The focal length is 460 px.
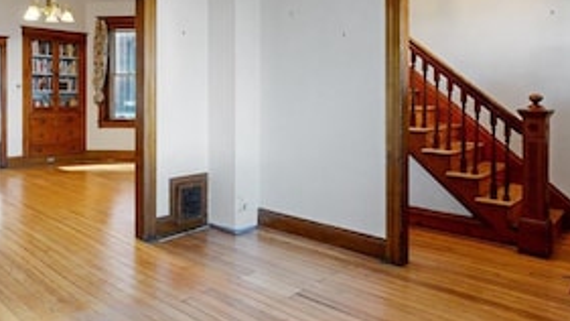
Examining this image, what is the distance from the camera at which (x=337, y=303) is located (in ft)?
9.27

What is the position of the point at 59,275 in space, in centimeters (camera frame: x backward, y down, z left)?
(-300, 73, 149)

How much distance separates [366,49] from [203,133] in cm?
163

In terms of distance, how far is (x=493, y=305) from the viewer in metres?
2.88

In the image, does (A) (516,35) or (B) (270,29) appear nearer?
(B) (270,29)

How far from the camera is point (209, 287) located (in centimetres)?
295

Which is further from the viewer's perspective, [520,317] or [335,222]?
[335,222]

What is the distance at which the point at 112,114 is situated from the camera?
785 centimetres

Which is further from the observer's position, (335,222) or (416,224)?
(416,224)

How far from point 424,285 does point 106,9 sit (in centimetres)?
675

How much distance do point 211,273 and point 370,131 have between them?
1.51 meters

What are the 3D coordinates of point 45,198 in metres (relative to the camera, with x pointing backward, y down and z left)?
(-5.05, 0.40, 2.73)

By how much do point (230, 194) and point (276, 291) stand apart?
4.26ft

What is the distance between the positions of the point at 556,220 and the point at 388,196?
1.72 metres

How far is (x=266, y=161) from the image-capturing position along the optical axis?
4193mm

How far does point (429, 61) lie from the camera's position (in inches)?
179

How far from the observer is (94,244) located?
11.8ft

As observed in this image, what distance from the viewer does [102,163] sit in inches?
302

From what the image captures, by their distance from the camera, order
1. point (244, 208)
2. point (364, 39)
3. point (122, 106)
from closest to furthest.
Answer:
point (364, 39)
point (244, 208)
point (122, 106)

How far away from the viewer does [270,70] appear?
402cm

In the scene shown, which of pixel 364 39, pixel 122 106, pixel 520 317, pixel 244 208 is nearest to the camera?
pixel 520 317

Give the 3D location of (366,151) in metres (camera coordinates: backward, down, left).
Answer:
(-3.54, -0.10, -0.57)

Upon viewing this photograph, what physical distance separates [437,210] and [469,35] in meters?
1.86
